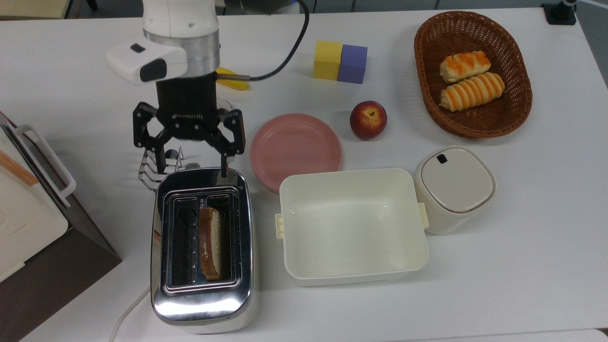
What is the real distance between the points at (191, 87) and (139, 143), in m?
0.134
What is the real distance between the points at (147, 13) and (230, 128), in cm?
17.4
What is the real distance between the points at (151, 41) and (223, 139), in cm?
17.4
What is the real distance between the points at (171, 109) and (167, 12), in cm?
12.2
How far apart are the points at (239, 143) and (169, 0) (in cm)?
20.8
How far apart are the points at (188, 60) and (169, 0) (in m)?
0.067
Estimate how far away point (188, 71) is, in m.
0.499
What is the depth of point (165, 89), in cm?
52.2
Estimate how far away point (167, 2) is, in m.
0.452
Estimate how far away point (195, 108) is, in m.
0.536
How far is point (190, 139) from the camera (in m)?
0.590
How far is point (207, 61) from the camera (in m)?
0.505
